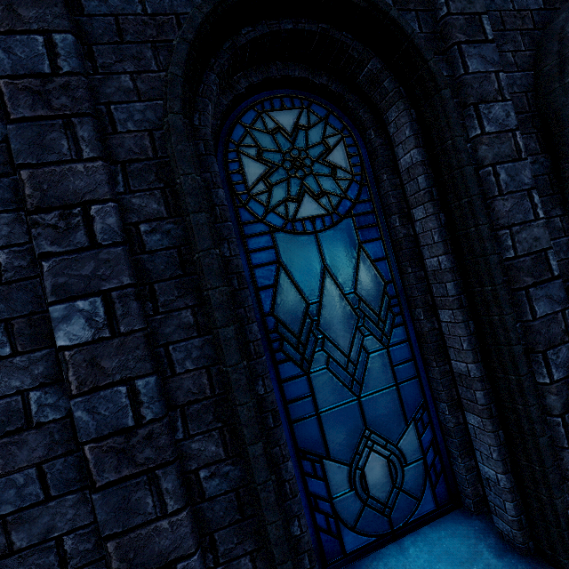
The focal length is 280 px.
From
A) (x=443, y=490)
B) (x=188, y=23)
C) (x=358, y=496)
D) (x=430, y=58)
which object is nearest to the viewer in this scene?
(x=188, y=23)

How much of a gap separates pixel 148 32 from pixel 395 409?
316cm

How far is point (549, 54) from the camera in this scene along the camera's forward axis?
2.33 m

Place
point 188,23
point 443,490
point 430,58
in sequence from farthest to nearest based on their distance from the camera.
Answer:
point 443,490 → point 430,58 → point 188,23

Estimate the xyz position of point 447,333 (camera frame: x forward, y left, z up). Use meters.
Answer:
(2.14, -1.23, -0.37)

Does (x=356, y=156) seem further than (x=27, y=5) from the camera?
Yes

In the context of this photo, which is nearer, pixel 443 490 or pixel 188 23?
pixel 188 23

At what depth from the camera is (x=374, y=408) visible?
7.52 ft

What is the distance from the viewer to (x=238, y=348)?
4.78 ft

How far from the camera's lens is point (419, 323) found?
7.84 ft

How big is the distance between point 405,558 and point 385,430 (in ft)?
2.87

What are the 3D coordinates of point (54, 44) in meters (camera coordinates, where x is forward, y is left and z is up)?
(1.56, 1.26, 1.32)

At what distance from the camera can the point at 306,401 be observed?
7.14 feet

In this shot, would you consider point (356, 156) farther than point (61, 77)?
Yes

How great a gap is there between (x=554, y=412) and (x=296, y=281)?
7.07 feet

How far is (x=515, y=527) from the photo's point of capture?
6.49 ft

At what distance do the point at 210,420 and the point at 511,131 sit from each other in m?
3.04

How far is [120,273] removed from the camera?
5.04 feet

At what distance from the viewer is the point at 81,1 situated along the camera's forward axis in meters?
1.67

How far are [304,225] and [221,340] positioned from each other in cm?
124

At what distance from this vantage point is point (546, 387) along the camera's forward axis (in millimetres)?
2133

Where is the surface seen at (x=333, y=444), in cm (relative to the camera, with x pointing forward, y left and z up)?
(220, -38, -123)

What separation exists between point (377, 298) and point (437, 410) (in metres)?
1.09
